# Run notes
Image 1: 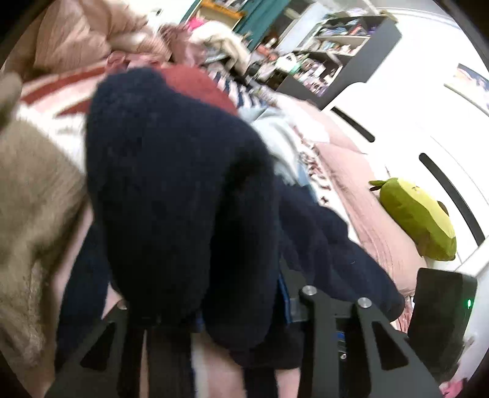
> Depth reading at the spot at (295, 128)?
82.5 cm
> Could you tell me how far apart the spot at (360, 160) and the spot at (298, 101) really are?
70.5 cm
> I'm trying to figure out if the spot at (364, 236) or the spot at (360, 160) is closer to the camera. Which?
the spot at (364, 236)
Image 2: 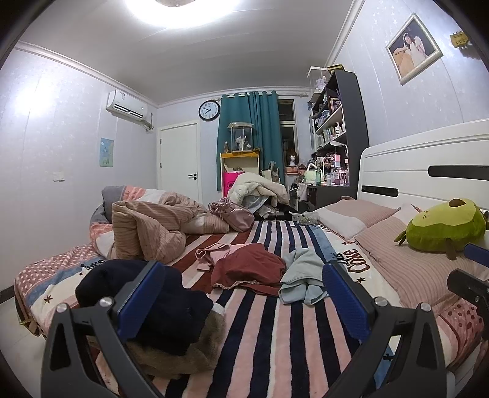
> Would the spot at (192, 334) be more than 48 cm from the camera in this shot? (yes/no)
no
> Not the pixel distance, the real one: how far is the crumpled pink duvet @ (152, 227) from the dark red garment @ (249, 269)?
40.7 cm
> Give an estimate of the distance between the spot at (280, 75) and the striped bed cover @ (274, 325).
324.3 cm
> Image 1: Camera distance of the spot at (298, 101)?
110.4 cm
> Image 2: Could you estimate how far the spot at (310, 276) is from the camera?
51.0 cm
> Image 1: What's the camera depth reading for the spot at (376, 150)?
80.1 cm
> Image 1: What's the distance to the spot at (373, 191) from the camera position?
52.8 cm
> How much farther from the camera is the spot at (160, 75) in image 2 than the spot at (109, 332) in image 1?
210.4 cm
